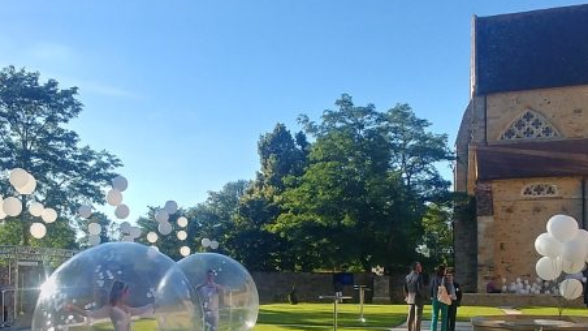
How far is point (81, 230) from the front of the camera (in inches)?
1651

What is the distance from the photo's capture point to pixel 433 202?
46.1 metres

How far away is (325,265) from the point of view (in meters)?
46.9

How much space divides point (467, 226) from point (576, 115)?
948 cm

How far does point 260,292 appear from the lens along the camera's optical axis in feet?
146

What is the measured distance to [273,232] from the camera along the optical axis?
49.0 m

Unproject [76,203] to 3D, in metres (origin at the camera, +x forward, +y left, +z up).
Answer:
(43.43, 13.69, -2.40)

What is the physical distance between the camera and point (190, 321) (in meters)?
6.78

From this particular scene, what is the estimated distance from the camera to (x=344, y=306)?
34.8 m

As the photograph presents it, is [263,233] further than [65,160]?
Yes

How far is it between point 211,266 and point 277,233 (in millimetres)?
37030

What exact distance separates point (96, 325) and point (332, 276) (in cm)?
3932

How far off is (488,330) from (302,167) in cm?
3830

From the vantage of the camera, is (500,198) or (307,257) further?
(307,257)

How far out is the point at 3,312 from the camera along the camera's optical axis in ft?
68.5

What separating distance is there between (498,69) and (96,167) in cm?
2680

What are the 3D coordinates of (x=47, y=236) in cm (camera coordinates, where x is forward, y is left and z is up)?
(4220, 1506, -432)

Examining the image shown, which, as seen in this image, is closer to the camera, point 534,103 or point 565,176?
point 565,176

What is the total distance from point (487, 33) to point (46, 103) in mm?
30053

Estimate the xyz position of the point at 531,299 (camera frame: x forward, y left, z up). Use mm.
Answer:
(34125, -11249, -6342)

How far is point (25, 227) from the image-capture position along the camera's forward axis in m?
36.3
